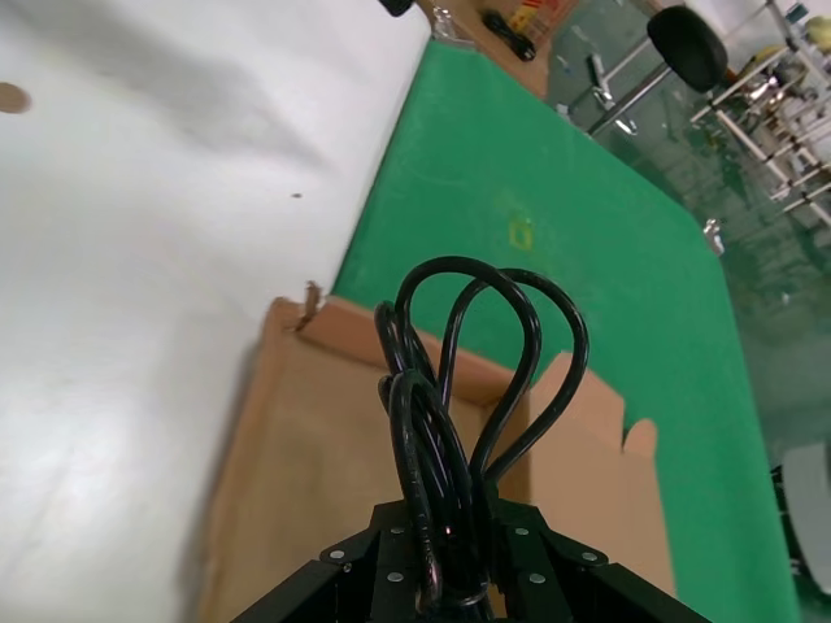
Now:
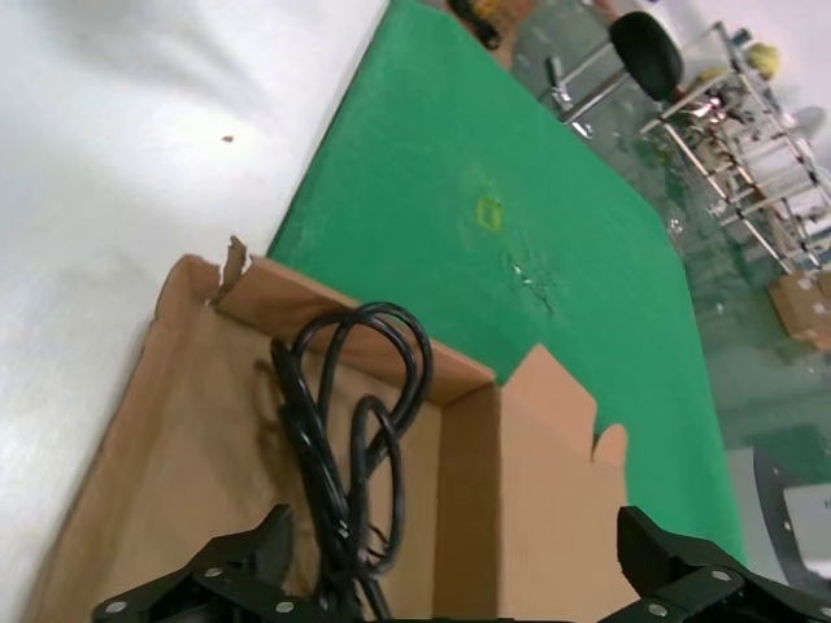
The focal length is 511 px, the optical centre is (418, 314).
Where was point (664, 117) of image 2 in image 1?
[715, 103]
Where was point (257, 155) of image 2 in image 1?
[321, 206]
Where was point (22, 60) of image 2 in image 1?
[149, 156]
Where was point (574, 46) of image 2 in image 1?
[617, 39]
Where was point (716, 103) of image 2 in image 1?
[773, 82]
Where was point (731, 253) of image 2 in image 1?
[798, 239]
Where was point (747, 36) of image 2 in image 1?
[802, 11]
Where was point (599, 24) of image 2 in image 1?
[643, 13]
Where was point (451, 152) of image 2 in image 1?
[484, 182]
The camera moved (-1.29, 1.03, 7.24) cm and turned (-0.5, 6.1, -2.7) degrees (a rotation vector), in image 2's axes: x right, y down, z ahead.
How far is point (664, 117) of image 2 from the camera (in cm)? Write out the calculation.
In image 1: (715, 103)
Lens distortion: small
With the camera's turn undone = (715, 103) rotated by (0.5, -6.1, 2.7) degrees = (656, 122)
Parallax in x = 656 - 664 = -8 px, too small to triangulate
Depth ≈ 421.1 cm
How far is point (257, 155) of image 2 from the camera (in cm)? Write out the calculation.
In image 1: (321, 206)
Lens distortion: small
With the camera's turn undone = (321, 206) rotated by (0.5, -6.1, 2.7) degrees = (269, 193)
Parallax in y = 193 - 155 = 38 px
Pixels from centre = 193 - 314 = -121 px
Depth = (focal length × move down - pixels from centre × move ahead) / parallax = (511 × 1.03 - (-121) × 7.24) / 38 = (526.33 - (-876.04)) / 38 = 1402.37 / 38 = 36.9 cm
